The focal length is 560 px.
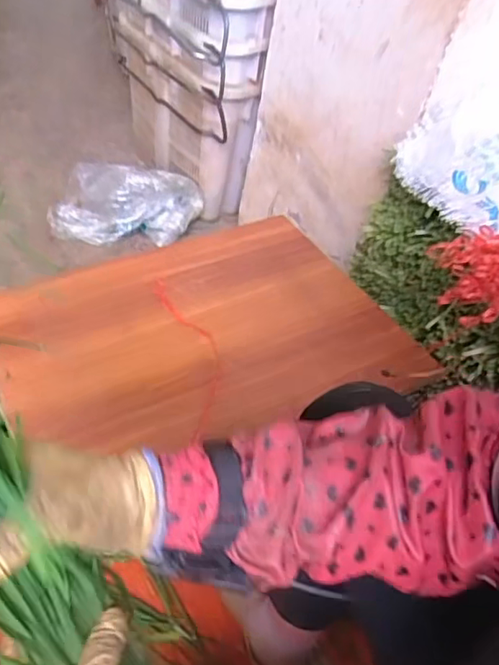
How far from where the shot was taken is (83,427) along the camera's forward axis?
0.610 metres

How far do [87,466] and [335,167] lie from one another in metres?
0.902

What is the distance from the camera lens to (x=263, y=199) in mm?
1317

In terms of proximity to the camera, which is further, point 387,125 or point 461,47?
point 387,125

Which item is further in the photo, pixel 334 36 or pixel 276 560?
pixel 334 36

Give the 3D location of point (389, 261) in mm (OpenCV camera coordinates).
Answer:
(228, -112, 995)

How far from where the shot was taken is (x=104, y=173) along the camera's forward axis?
1.310 m

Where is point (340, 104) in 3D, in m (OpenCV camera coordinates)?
(0.145, -0.377, 1.016)

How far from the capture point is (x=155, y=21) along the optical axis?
1333 millimetres

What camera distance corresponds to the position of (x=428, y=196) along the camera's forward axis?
836mm

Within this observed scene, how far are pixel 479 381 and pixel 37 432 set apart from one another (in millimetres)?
649

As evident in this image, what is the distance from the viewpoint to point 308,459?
348 mm

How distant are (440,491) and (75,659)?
0.246 m

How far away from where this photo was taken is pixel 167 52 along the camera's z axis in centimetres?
133.6

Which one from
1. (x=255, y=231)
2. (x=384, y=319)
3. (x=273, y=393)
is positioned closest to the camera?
(x=273, y=393)

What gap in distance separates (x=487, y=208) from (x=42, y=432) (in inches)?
24.89

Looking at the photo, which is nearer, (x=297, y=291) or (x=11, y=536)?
(x=11, y=536)

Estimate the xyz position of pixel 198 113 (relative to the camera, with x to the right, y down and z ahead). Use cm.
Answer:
(-12.6, -48.2, 130.3)

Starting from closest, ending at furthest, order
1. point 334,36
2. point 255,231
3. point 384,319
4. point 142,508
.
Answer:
point 142,508
point 384,319
point 255,231
point 334,36

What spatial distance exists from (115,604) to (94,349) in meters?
0.403

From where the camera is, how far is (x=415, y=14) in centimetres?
89.6

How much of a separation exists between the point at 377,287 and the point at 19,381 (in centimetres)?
65.3

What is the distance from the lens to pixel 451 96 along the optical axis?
945mm
